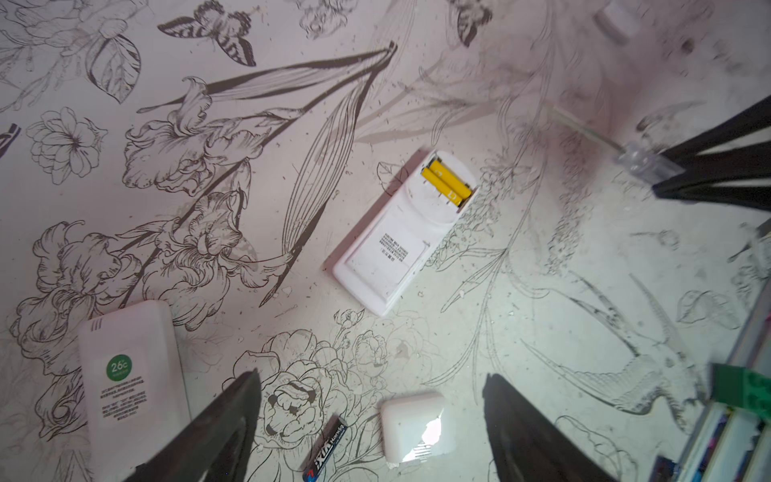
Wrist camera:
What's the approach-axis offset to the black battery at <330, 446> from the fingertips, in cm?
approximately 4.9 cm

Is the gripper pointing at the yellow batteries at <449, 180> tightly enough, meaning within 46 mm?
no

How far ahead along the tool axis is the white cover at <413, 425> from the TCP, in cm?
approximately 5.8 cm

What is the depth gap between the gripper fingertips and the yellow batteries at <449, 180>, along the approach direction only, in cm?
approximately 17.5 cm

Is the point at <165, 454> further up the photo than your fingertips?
no

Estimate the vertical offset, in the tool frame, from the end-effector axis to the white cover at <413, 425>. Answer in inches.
4.7 in down

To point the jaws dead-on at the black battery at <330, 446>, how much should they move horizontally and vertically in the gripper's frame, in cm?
2.7 cm left / 12.5 cm down

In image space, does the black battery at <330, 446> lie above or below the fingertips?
below

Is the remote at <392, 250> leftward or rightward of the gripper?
right

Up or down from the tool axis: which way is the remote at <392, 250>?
down

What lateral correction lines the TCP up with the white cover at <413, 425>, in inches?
1.3 in right

